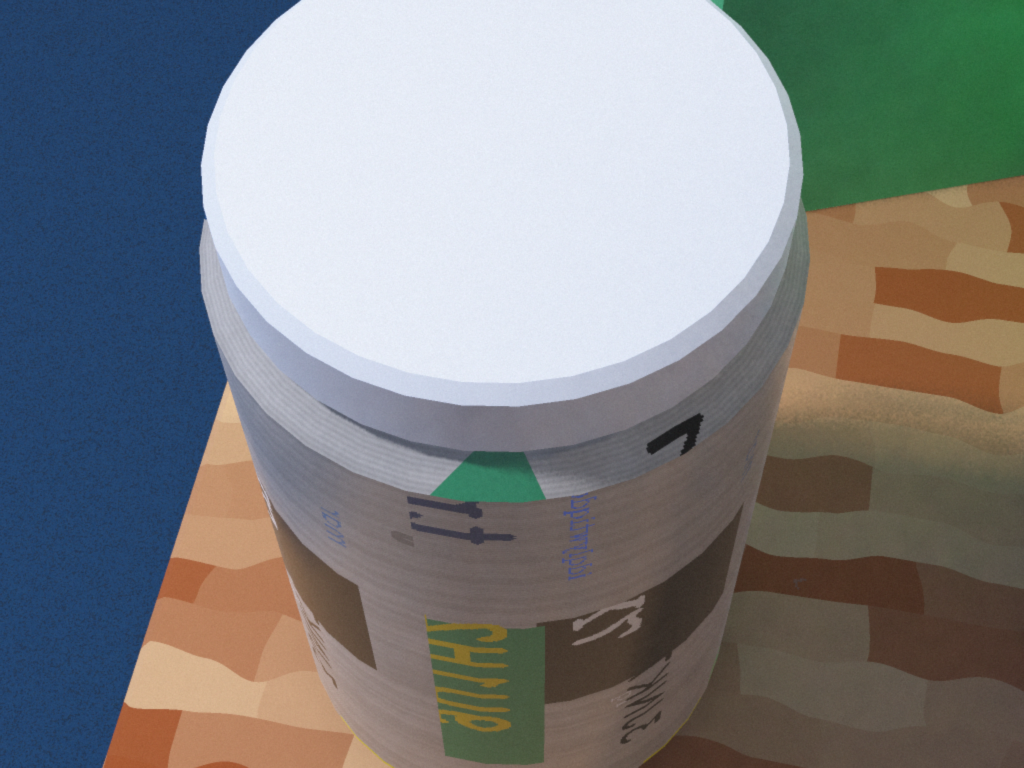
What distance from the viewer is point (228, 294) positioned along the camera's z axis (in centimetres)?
21.9

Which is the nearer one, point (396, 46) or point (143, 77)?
point (396, 46)

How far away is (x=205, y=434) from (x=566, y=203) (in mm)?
935

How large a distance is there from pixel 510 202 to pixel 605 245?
0.045ft

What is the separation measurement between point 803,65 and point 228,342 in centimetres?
17.6

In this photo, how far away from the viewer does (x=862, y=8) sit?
33.7cm

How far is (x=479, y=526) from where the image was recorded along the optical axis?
21.2 centimetres

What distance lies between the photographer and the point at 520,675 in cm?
25.6

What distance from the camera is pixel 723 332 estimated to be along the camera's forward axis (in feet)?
0.652

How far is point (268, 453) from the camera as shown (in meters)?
0.228

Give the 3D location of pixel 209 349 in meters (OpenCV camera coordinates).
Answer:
(-0.214, -0.024, 1.150)

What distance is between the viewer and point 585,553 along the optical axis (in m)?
0.222

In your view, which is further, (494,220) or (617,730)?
(617,730)

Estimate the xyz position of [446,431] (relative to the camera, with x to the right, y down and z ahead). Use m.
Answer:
(-0.008, 0.006, 0.199)

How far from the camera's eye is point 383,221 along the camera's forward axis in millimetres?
205

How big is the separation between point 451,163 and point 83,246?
1039 mm
